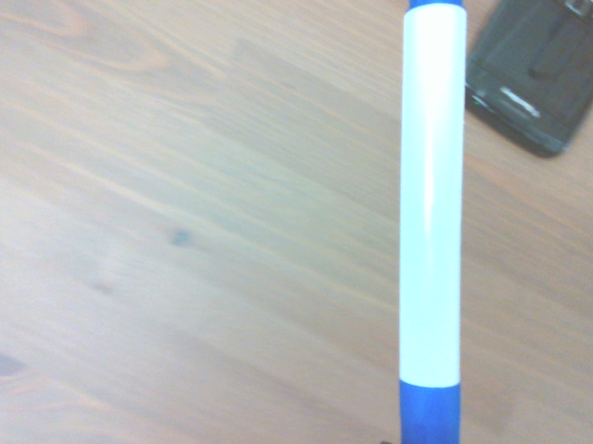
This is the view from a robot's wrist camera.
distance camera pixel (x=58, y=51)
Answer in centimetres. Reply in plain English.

Pixel (x=58, y=51) has a depth from the camera of 26.1 cm.

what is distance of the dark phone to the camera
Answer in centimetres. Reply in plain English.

The dark phone has a depth from the camera of 25.9 cm.

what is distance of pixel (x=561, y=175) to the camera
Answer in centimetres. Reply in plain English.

Seen from the camera, pixel (x=561, y=175) lies at a depth of 27.1 cm.

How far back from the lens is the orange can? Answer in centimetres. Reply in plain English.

This photo doesn't show any orange can.

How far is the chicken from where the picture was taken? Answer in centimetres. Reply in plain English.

There isn't a chicken in this view.

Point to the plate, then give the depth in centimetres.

This photo doesn't show any plate.

